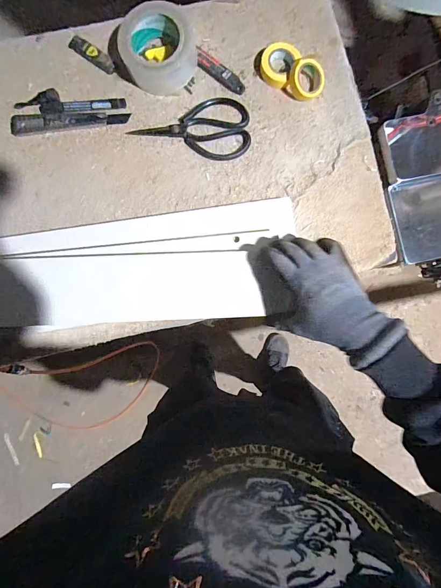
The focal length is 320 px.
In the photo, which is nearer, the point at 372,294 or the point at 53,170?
the point at 53,170

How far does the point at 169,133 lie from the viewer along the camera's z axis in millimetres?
513

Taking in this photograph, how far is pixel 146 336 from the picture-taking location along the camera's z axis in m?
1.41

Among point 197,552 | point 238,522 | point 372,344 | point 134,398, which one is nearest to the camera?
point 197,552

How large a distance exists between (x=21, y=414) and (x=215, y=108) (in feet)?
4.61

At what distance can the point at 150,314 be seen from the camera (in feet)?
1.67

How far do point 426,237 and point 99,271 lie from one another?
522 mm

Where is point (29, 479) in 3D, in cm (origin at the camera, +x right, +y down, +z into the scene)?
(-78.4, 76.0, 132.2)

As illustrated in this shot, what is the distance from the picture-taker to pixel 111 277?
479 mm

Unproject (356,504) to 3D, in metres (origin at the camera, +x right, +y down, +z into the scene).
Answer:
(0.113, 0.174, 0.267)

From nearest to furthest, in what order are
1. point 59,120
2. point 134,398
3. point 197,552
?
1. point 197,552
2. point 59,120
3. point 134,398

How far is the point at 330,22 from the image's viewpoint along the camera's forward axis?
526 mm

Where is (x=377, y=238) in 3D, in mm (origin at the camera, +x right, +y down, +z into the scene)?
(254, -89, 520)

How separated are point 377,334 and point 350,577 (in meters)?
0.22

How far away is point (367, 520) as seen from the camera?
0.24 meters

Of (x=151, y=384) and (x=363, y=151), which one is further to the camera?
(x=151, y=384)

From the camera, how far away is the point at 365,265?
0.52 m

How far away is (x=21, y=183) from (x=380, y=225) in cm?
57.5

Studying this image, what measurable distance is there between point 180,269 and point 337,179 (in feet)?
0.95

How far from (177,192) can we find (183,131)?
9.6 centimetres

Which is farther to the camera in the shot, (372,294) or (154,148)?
(372,294)

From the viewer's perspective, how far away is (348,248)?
52.4cm

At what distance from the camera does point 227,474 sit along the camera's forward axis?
0.31 meters
